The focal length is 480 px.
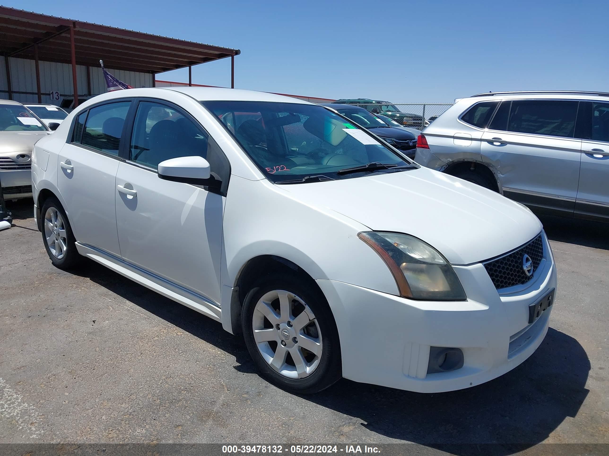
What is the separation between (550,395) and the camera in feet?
8.82

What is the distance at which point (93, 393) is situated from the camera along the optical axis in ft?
8.66

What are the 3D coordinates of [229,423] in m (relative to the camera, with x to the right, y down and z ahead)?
(-0.38, 0.99, 2.39)

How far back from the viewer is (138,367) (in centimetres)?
291

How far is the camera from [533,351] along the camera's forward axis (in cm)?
267

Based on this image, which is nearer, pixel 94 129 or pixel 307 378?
pixel 307 378

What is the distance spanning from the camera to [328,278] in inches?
90.4

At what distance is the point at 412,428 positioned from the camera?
2.40 metres

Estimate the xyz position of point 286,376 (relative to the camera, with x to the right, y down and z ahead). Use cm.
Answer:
(-10, 82, 263)

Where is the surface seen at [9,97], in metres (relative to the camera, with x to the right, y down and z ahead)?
(-13.27, -5.86, 21.34)

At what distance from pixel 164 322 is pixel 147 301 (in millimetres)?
472

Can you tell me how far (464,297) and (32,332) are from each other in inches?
116

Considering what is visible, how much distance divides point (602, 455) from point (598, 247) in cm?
415

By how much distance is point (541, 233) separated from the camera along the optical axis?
9.64 ft

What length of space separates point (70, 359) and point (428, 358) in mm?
2206

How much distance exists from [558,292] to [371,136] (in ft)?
7.22

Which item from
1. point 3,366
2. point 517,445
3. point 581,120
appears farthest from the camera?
point 581,120

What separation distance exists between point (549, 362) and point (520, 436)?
88 centimetres

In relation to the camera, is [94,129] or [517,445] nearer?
[517,445]

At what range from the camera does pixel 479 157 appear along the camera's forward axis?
6.22 m

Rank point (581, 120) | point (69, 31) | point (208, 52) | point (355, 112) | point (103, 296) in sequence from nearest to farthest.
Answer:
point (103, 296) → point (581, 120) → point (355, 112) → point (69, 31) → point (208, 52)

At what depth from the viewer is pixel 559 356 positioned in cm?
314
